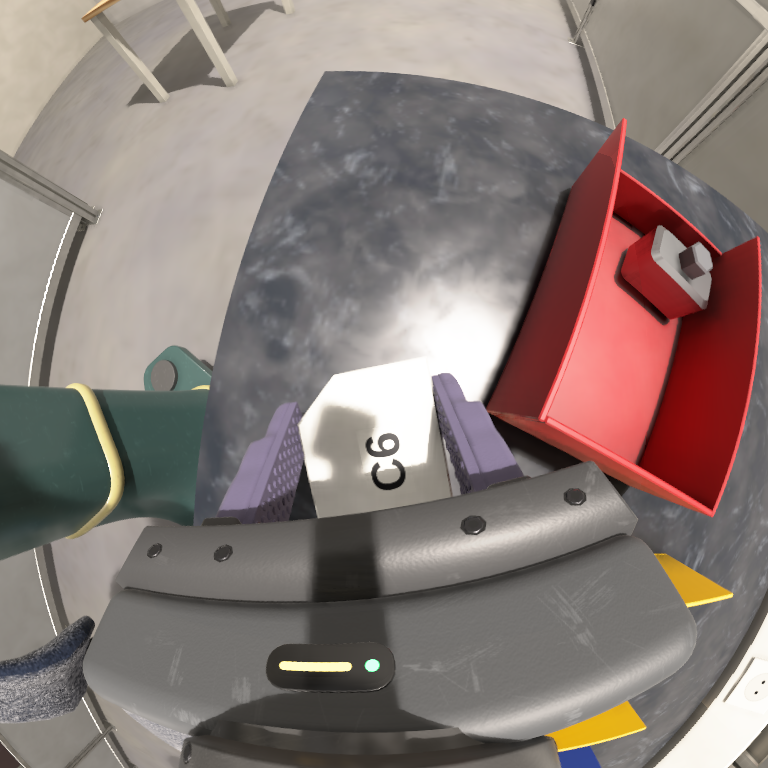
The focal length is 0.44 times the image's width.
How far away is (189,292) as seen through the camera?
1.104 metres

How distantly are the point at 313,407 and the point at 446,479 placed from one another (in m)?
0.064

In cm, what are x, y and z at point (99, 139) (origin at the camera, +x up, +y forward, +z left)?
(163.0, 122.4, 189.6)

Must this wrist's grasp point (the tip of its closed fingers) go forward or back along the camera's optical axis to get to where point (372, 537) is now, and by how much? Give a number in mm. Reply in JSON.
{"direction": "back", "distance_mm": 94}

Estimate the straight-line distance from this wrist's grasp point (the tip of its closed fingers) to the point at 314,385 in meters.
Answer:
0.065

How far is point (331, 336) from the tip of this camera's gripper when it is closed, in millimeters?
72

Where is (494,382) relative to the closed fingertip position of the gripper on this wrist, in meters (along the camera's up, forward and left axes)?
(0.012, 0.048, -0.076)

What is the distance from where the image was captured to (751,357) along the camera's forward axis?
110 mm

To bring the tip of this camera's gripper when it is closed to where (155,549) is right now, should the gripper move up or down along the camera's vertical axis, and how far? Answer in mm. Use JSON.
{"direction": "down", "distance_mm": 28}

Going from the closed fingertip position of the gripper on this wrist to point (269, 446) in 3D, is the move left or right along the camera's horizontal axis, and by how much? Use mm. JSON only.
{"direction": "left", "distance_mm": 34}

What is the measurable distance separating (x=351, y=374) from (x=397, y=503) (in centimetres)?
5.8

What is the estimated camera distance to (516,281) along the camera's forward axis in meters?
0.201

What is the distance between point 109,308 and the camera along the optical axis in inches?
44.56

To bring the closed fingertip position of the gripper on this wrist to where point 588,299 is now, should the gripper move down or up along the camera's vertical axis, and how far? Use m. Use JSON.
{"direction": "up", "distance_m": 0.045}

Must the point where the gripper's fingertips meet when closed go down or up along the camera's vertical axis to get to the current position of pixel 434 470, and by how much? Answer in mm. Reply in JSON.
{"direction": "down", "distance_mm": 25}

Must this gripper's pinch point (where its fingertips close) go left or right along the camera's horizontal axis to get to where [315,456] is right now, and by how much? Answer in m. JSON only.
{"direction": "left", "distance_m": 0.022}

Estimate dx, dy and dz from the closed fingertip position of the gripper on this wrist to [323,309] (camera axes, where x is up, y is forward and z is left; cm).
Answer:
(5.8, 5.6, 3.1)

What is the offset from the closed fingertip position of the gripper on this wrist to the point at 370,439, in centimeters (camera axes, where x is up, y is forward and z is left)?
(-1.2, -1.4, -0.2)

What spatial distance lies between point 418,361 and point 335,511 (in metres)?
0.074

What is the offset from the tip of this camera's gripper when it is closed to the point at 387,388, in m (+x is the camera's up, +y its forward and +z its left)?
(0.009, -0.013, -0.009)
